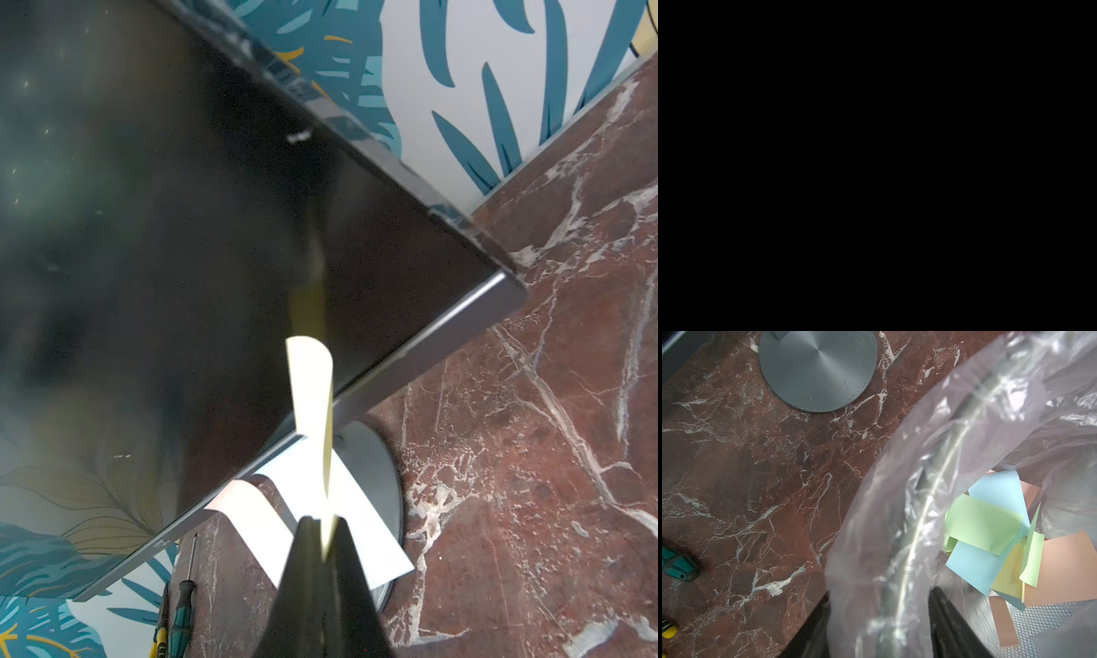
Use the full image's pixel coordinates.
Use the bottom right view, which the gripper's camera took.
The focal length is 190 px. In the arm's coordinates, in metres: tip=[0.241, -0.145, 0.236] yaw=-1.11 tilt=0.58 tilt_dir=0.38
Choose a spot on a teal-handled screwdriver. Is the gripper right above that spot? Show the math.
Teal-handled screwdriver: at (668, 562)
Going straight down, the gripper lands at: (877, 534)
Error right in the image ≈ -0.306 m
Error up in the image ≈ -0.031 m
Image right, in the arm's axes = (cos(yaw), sin(yaw)) = (cos(-1.11), sin(-1.11)) = (0.445, -0.896)
Image up, in the arm's axes = (-sin(yaw), cos(yaw)) = (0.896, 0.445)
Move = error right · image right + error up · image up = -0.306 · (0.445, -0.896) + (-0.031) · (0.896, 0.445) = (-0.164, 0.260) m
Target = tip + move = (0.241, -0.145) + (-0.164, 0.260) = (0.077, 0.115) m
Length of the move = √((-0.164)² + 0.260²) = 0.307 m
Lined up (within 0.02 m)? 0.307 ≥ 0.02, so no
